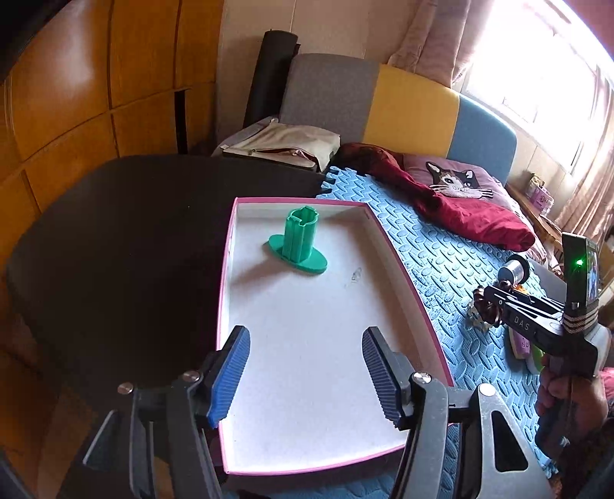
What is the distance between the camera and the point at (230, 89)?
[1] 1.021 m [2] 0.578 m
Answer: 1
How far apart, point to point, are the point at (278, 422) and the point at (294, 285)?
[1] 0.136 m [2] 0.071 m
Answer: 1
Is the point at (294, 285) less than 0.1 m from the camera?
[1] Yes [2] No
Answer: 2
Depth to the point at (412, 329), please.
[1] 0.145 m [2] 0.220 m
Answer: 2
